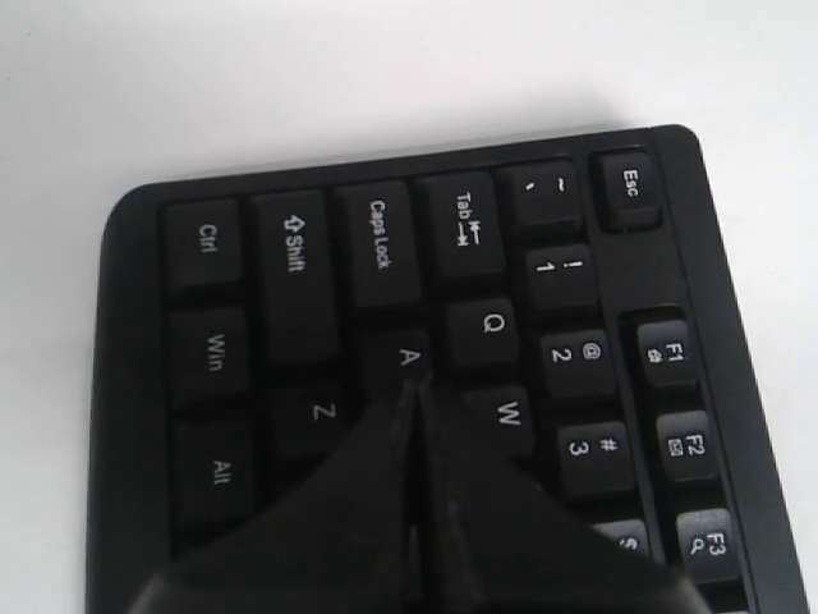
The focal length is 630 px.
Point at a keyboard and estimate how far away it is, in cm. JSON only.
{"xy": [543, 275], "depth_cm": 13.7}
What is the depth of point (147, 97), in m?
0.164
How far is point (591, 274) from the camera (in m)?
0.137
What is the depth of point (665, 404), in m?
0.132
